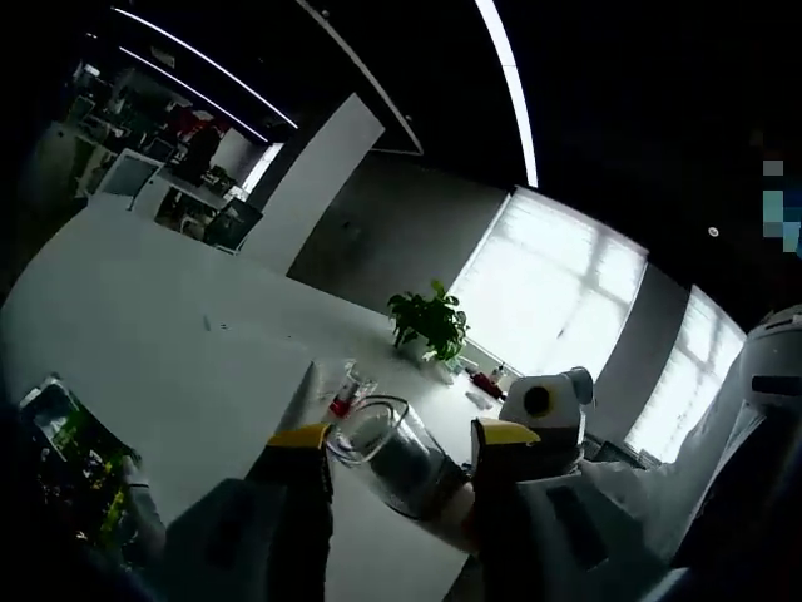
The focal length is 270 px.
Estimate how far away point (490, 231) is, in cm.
277.2
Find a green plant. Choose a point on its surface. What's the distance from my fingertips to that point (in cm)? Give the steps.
Where the fingertips would meet: at (400, 403), depth: about 12.4 cm
Green plant: at (432, 319), depth: about 114.0 cm
Forward = object depth - fingertip depth = 114.0 - 12.4 = 101.6 cm
Right of the fingertips: about 12.0 cm
Down from the fingertips: about 2.6 cm
Straight-line distance = sqrt(forward^2 + right^2 + down^2) = sqrt(101.6^2 + 12.0^2 + 2.6^2) = 102.3 cm
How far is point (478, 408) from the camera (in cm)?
102.4
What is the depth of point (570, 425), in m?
0.16
